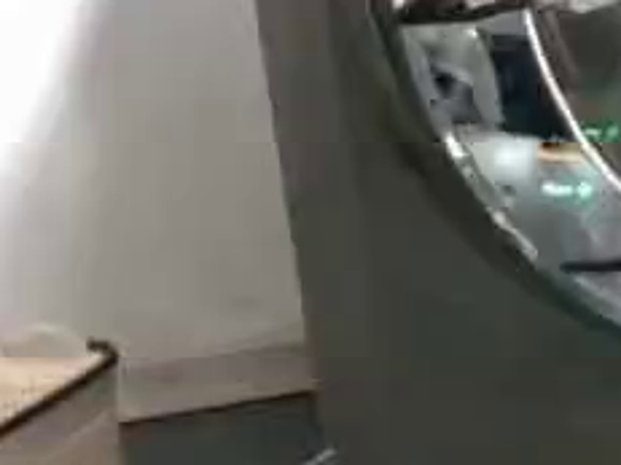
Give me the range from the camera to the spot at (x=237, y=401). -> The spot at (x=237, y=401) sits about 148.5 cm away.
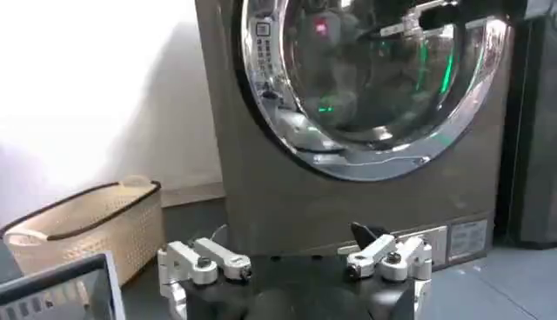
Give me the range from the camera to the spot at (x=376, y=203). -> The spot at (x=376, y=203) sits about 65.2 cm away.
